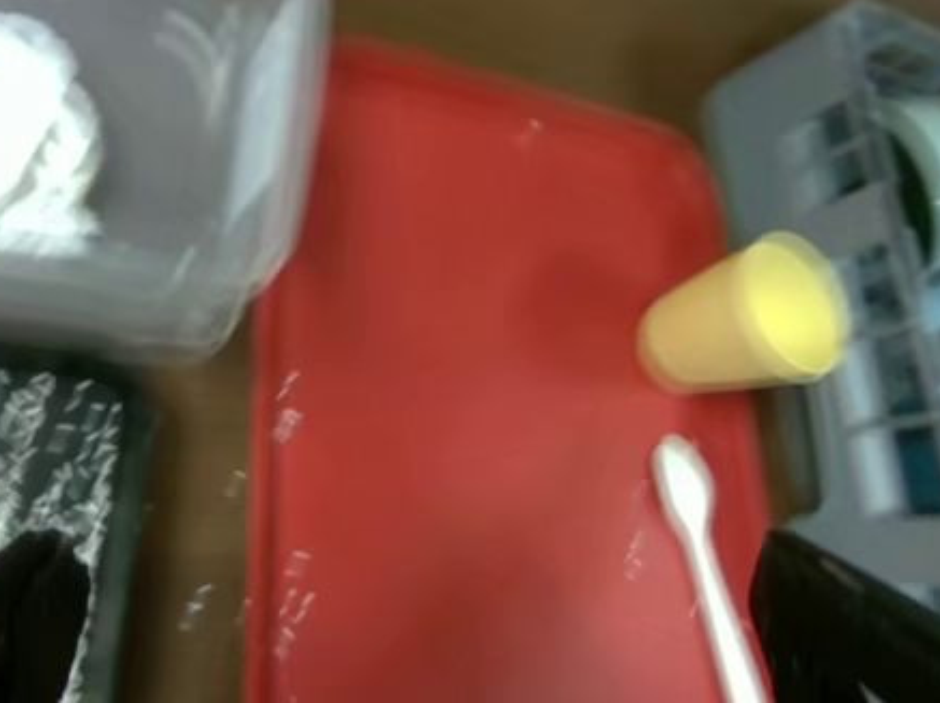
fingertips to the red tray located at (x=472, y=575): 2.6 centimeters right, 17.9 centimeters down, 17.0 centimeters forward
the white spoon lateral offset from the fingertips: 14.7 centimeters right
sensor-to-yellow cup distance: 32.6 centimeters
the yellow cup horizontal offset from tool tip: 15.4 centimeters right
